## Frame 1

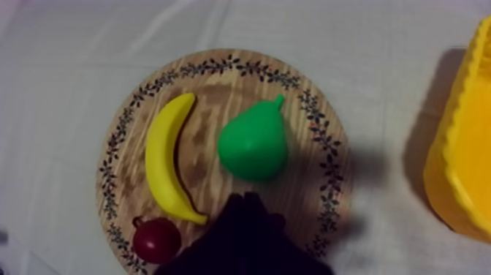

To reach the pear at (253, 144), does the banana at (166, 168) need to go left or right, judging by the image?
Right.

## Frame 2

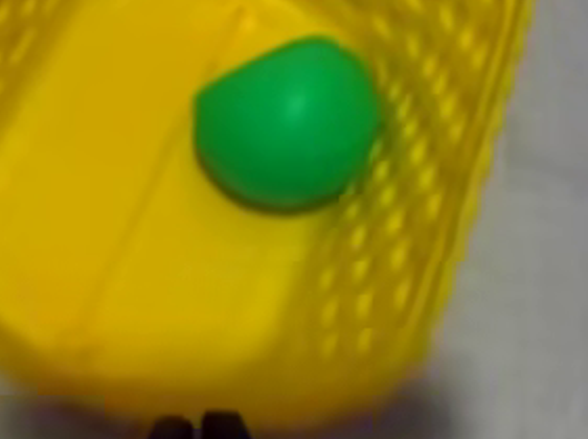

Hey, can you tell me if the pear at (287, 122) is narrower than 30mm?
Nope.

